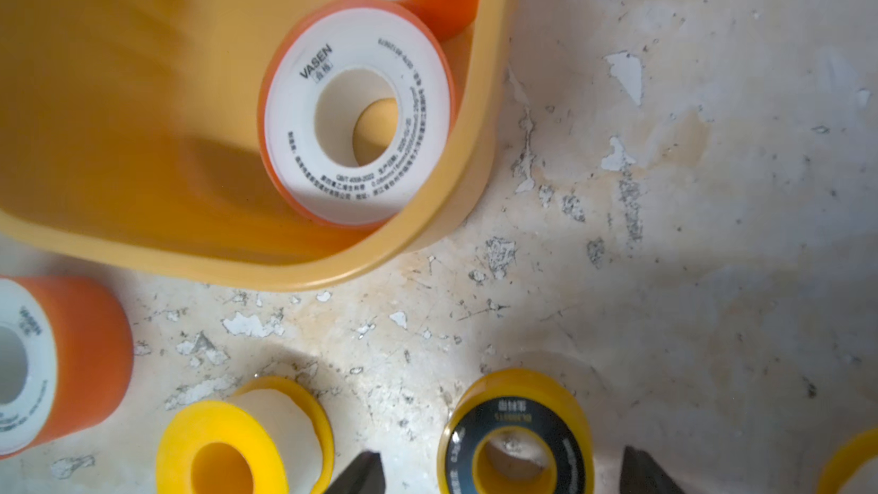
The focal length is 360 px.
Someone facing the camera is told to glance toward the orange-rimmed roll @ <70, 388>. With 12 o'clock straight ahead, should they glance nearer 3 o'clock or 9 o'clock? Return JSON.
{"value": "3 o'clock"}
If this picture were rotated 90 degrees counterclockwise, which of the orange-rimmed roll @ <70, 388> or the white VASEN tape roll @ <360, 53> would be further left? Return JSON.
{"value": "the white VASEN tape roll"}
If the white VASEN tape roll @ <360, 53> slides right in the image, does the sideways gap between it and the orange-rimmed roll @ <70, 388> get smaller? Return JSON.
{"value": "no"}
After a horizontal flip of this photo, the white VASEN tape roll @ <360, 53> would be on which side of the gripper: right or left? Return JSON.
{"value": "right"}
